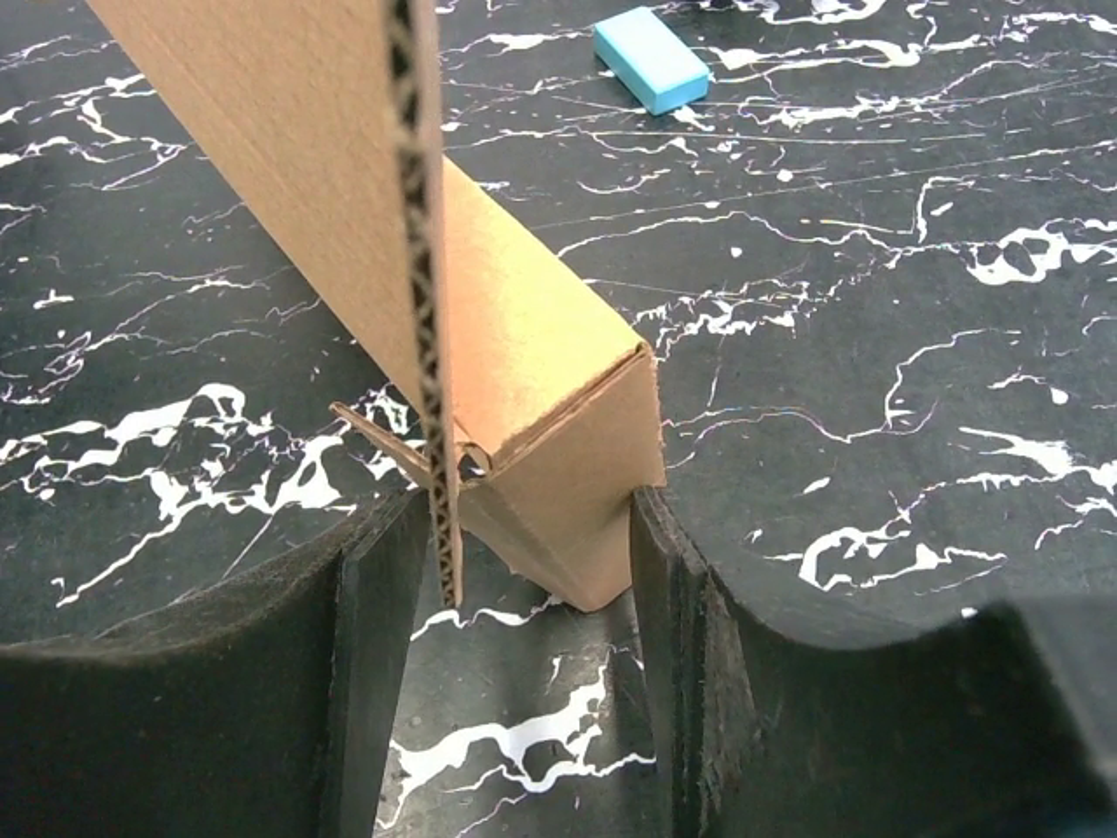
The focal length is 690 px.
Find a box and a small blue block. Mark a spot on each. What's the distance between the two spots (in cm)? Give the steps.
Box: at (526, 334), depth: about 10.2 cm
Small blue block: at (650, 58), depth: about 31.2 cm
Gap across the image: about 16.1 cm
Depth gap = 31.2 - 10.2 = 21.0 cm
Total distance = sqrt(gap across the image^2 + depth gap^2) = sqrt(16.1^2 + 21.0^2) = 26.5 cm
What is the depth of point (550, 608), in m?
0.21
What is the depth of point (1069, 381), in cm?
24.2
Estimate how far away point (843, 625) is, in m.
0.07
